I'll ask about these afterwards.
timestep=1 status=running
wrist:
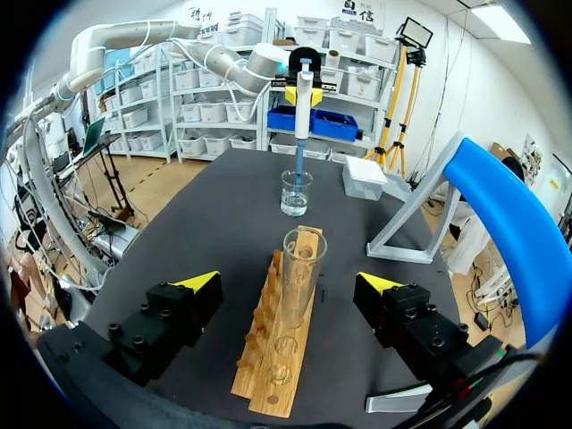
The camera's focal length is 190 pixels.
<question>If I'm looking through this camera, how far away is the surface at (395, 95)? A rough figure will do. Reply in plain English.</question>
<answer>Along the camera's viewing axis, the surface at (395, 95) is 4 feet out.</answer>
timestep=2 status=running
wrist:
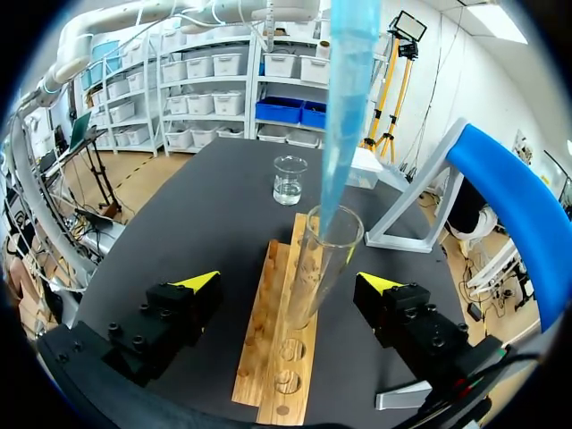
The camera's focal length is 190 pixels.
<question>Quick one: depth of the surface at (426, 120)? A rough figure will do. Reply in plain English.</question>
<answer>The photo places the surface at (426, 120) at a depth of 6 feet.</answer>
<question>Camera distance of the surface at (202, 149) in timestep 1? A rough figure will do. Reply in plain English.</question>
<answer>The surface at (202, 149) in timestep 1 lies at roughly 7 feet from the camera.</answer>
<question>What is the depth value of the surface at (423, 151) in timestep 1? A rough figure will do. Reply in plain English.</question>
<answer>Seen from the camera, the surface at (423, 151) in timestep 1 lies at a depth of 6 feet.</answer>
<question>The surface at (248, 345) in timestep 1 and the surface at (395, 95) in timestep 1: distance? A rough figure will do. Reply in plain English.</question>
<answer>The segment joining the surface at (248, 345) in timestep 1 and the surface at (395, 95) in timestep 1 has a length of 6 feet.</answer>
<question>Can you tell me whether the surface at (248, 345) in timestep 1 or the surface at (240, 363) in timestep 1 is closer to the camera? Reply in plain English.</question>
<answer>For the surface at (248, 345) in timestep 1 versus the surface at (240, 363) in timestep 1, closer to the camera is the surface at (240, 363) in timestep 1.</answer>
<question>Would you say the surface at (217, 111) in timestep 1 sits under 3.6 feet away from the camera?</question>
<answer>No.</answer>
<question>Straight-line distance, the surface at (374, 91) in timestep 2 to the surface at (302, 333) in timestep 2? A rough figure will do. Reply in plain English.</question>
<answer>The Euclidean distance from the surface at (374, 91) in timestep 2 to the surface at (302, 333) in timestep 2 measures 7 feet.</answer>
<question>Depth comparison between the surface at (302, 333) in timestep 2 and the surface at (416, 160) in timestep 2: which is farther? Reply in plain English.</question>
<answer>Of the surface at (302, 333) in timestep 2 and the surface at (416, 160) in timestep 2, the more distant from the viewpoint is the surface at (416, 160) in timestep 2.</answer>
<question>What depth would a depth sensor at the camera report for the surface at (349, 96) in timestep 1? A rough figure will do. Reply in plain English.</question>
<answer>From the look of it, the surface at (349, 96) in timestep 1 is 5 feet from the camera.</answer>
